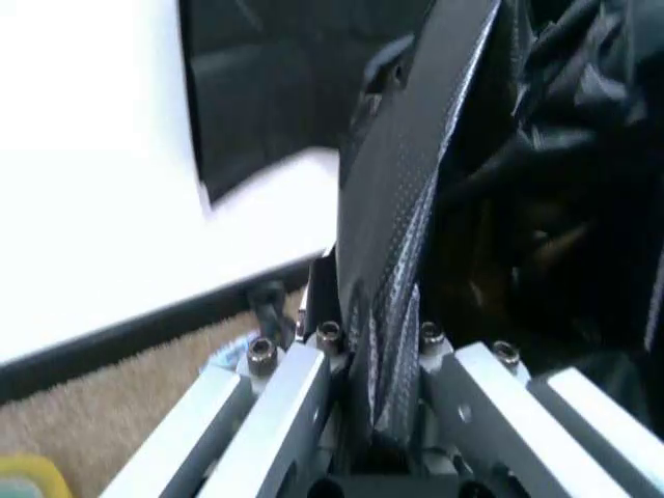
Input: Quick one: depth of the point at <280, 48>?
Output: 33.1 cm.
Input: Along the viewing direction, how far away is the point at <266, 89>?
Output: 34.6 cm.
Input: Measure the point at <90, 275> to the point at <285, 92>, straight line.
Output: 27.0 cm.
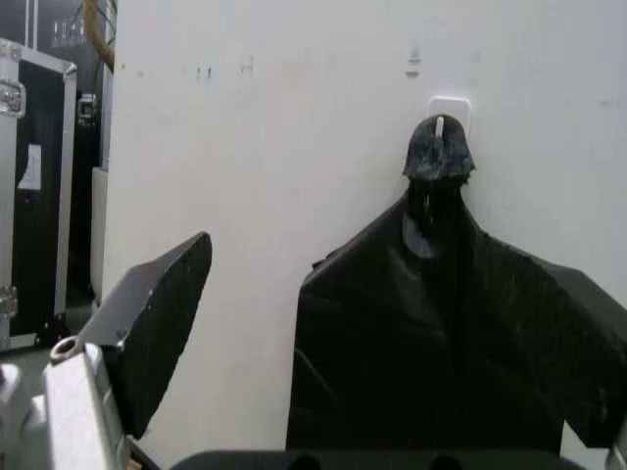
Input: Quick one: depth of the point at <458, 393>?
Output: 34.0 cm.
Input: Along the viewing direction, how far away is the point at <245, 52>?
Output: 55.0 cm.
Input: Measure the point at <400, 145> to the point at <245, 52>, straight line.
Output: 30.6 cm.
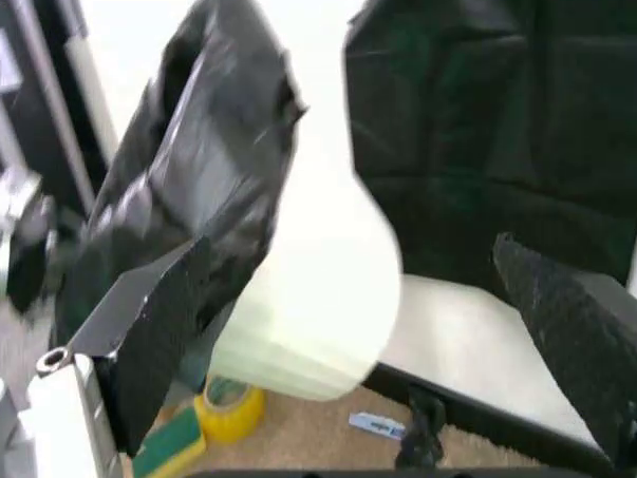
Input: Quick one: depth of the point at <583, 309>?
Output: 8.2 cm.
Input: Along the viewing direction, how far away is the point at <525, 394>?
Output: 48.2 cm.
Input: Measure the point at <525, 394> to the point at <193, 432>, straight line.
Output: 52.1 cm.
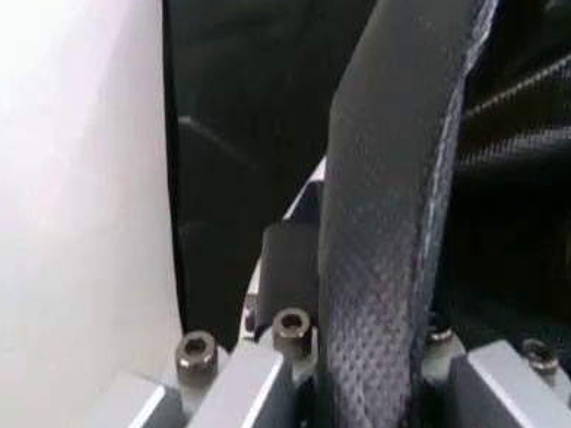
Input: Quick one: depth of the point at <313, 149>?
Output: 36.9 cm.
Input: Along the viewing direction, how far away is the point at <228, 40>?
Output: 30.7 cm.
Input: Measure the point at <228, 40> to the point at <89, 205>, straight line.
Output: 14.7 cm.
